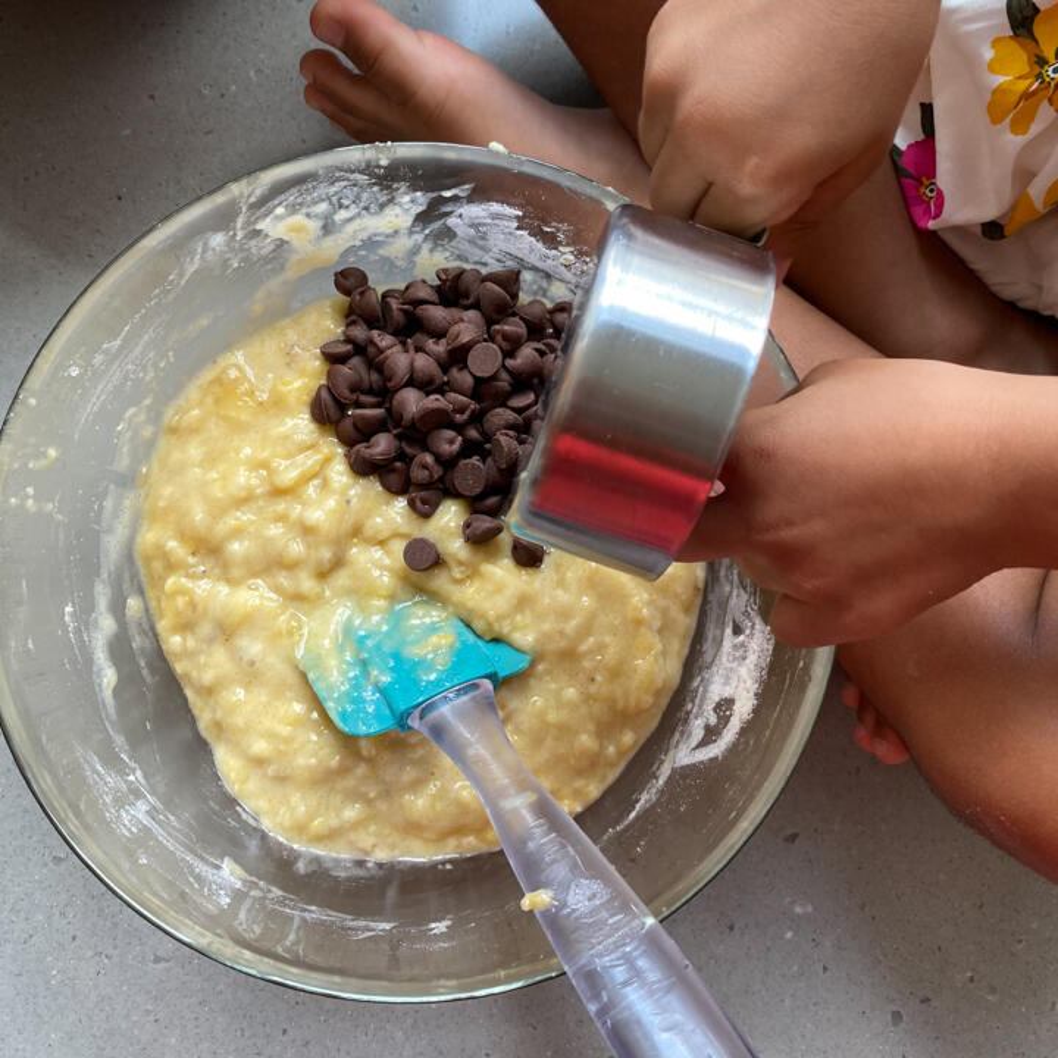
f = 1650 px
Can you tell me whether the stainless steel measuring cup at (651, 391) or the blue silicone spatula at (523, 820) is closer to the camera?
The stainless steel measuring cup.
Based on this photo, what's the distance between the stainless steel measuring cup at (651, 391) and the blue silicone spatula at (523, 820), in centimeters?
14.4 centimeters.
